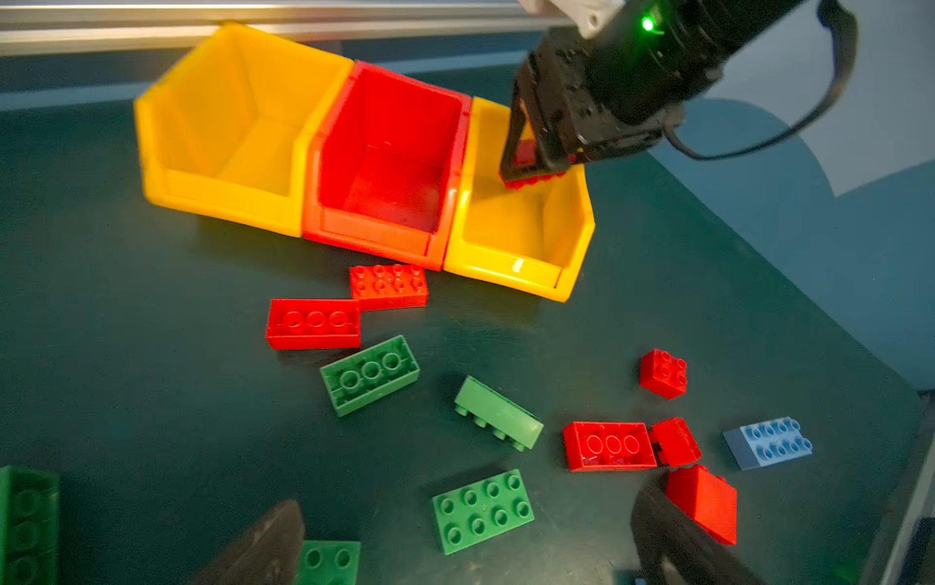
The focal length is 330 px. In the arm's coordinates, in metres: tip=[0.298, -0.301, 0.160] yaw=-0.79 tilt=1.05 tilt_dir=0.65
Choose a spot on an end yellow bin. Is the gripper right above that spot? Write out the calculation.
End yellow bin: pixel (232, 114)
Where the gripper would land: (407, 532)
Gap right in the image ≈ -0.190 m
Gap up in the image ≈ 0.310 m
Image right, in the arm's axes = (cos(yaw), sin(yaw)) = (cos(-0.79), sin(-0.79)) = (0.704, -0.710)
Image up, in the arm's axes = (-sin(yaw), cos(yaw)) = (0.710, 0.704)
Move = gap right × image right + gap up × image up = -0.190 × (0.704, -0.710) + 0.310 × (0.710, 0.704) = (0.086, 0.353) m
Target = tip + move = (0.298, -0.301) + (0.086, 0.353) = (0.384, 0.052) m
Length of the move = √(0.086² + 0.353²) = 0.363 m
Lined up (within 0.02 m)? 0.363 ≥ 0.02, so no
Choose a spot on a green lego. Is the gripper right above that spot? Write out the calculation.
Green lego: pixel (478, 400)
Where the gripper would land: (407, 532)
Gap right in the image ≈ 0.043 m
Gap up in the image ≈ 0.074 m
Image right, in the arm's axes = (cos(yaw), sin(yaw)) = (cos(-0.79), sin(-0.79)) = (0.704, -0.710)
Image up, in the arm's axes = (-sin(yaw), cos(yaw)) = (0.710, 0.704)
Move = gap right × image right + gap up × image up = 0.043 × (0.704, -0.710) + 0.074 × (0.710, 0.704) = (0.083, 0.022) m
Target = tip + move = (0.298, -0.301) + (0.083, 0.022) = (0.381, -0.279) m
Length of the move = √(0.083² + 0.022²) = 0.086 m
Lined up (within 0.02 m)? 0.086 ≥ 0.02, so no
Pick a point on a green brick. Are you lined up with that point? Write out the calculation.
Green brick: pixel (478, 510)
Where the gripper would land: (407, 532)
Gap right in the image ≈ 0.044 m
Gap up in the image ≈ 0.010 m
Image right, in the arm's axes = (cos(yaw), sin(yaw)) = (cos(-0.79), sin(-0.79)) = (0.704, -0.710)
Image up, in the arm's axes = (-sin(yaw), cos(yaw)) = (0.710, 0.704)
Move = gap right × image right + gap up × image up = 0.044 × (0.704, -0.710) + 0.010 × (0.710, 0.704) = (0.038, -0.024) m
Target = tip + move = (0.298, -0.301) + (0.038, -0.024) = (0.336, -0.325) m
Length of the move = √(0.038² + (-0.024)²) = 0.045 m
Lined up (within 0.02 m)? 0.045 ≥ 0.02, so no
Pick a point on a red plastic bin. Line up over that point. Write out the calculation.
Red plastic bin: pixel (387, 145)
Where the gripper would land: (407, 532)
Gap right in the image ≈ -0.053 m
Gap up in the image ≈ 0.356 m
Image right, in the arm's axes = (cos(yaw), sin(yaw)) = (cos(-0.79), sin(-0.79)) = (0.704, -0.710)
Image up, in the arm's axes = (-sin(yaw), cos(yaw)) = (0.710, 0.704)
Move = gap right × image right + gap up × image up = -0.053 × (0.704, -0.710) + 0.356 × (0.710, 0.704) = (0.215, 0.288) m
Target = tip + move = (0.298, -0.301) + (0.215, 0.288) = (0.513, -0.013) m
Length of the move = √(0.215² + 0.288²) = 0.359 m
Lined up before moving (within 0.02 m)? 0.359 ≥ 0.02, so no
